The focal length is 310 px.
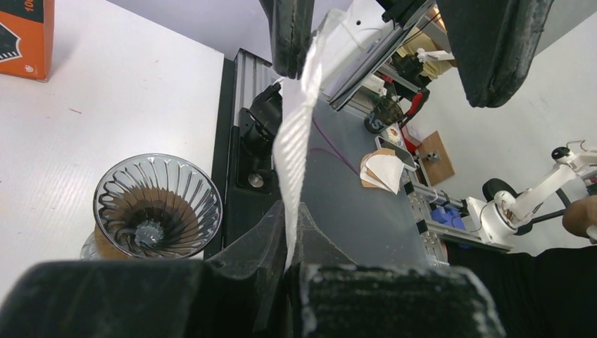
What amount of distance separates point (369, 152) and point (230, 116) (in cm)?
40.8

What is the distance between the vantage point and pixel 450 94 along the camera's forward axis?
2643 mm

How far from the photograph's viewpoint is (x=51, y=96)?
437 millimetres

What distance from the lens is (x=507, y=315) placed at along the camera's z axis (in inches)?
33.98

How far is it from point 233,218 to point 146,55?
1.184ft

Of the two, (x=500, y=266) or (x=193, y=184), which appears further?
(x=500, y=266)

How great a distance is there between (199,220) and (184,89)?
36.6cm

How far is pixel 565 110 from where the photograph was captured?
1874mm

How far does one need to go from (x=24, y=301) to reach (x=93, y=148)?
483mm

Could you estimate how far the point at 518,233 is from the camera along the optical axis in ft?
3.24

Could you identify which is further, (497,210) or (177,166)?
(497,210)

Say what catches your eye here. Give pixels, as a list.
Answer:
- coffee filter (291, 141)

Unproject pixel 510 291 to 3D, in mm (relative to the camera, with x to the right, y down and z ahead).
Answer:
(622, 355, 902)

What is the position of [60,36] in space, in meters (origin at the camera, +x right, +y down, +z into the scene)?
(-0.398, -0.223, 0.497)

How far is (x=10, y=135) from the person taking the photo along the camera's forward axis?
38.3cm

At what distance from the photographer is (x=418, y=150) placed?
2789 mm

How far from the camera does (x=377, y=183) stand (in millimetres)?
774

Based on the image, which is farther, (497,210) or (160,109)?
(497,210)
